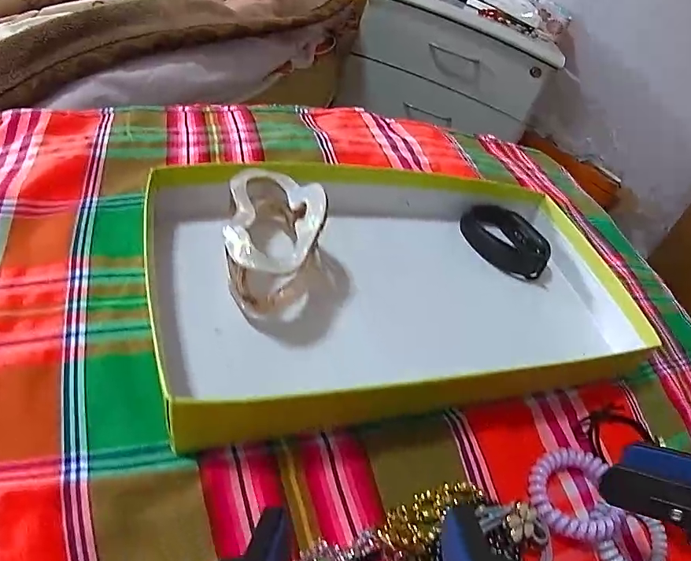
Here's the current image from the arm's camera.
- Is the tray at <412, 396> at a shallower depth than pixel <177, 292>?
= Yes
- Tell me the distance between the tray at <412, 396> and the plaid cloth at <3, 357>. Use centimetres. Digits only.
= 17.9
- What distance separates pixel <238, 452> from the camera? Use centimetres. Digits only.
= 17.2
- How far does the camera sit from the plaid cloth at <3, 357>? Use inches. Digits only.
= 6.8
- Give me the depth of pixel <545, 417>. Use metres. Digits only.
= 0.229
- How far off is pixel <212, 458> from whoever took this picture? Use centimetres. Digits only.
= 16.7
